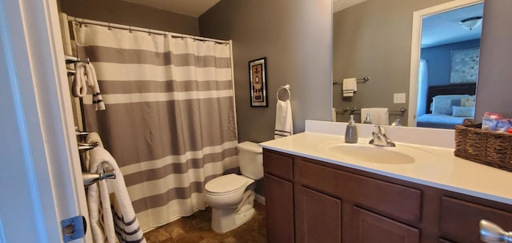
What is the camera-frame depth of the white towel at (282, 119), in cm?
184.6
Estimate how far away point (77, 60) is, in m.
0.824
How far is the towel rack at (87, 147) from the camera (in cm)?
82.4
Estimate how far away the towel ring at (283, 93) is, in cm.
187.9
